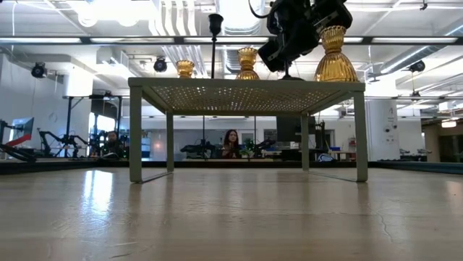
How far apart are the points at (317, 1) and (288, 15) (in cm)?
11.3
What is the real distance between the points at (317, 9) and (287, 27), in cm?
7.6
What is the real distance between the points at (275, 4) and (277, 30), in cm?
10.8
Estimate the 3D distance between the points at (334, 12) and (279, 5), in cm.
10.4
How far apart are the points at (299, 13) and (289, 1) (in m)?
0.031
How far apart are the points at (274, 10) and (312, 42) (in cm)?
10.0
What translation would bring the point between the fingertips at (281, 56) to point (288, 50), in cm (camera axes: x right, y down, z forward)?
1.3, -1.1, 0.2
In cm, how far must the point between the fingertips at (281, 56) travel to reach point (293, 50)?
2.7
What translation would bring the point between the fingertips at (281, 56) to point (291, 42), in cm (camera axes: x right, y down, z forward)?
2.1, -2.7, 0.7
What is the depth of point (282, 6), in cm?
44.7
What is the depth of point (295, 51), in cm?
42.3
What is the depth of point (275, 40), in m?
0.469
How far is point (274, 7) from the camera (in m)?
0.453
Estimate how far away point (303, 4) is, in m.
0.444
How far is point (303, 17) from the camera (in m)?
0.445
